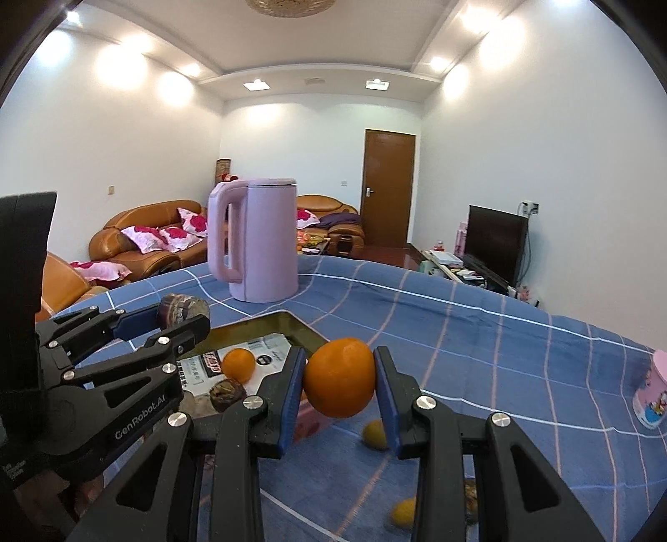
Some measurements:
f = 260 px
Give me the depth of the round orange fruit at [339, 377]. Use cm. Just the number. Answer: 10.0
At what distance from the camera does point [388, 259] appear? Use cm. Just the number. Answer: 363.1
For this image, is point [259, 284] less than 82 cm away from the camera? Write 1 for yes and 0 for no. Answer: 1
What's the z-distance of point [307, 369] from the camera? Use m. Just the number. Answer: 0.109
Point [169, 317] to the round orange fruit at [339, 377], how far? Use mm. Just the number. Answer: 124
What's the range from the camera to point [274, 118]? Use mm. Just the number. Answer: 3656
